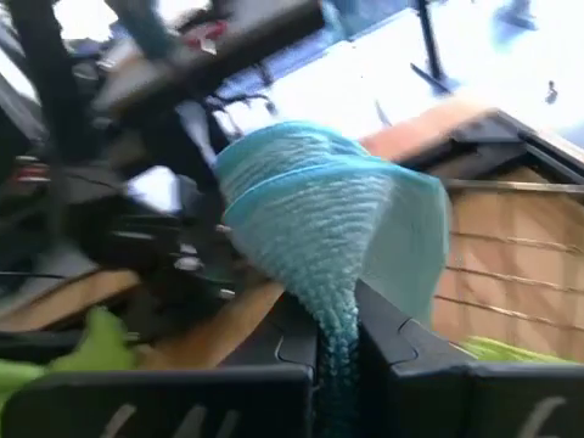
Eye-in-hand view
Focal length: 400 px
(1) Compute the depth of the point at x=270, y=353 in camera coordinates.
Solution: Maybe 6.3cm.
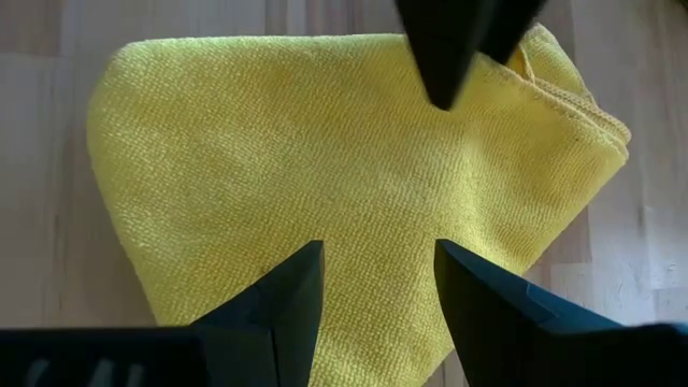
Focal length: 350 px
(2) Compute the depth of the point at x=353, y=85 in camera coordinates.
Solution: Maybe 15.8cm.
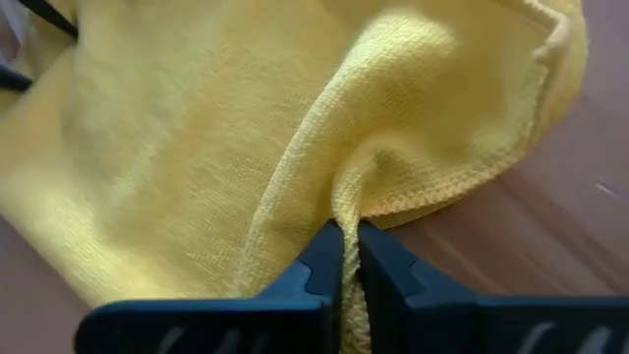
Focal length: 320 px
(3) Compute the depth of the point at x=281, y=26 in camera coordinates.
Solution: Maybe 14.0cm.
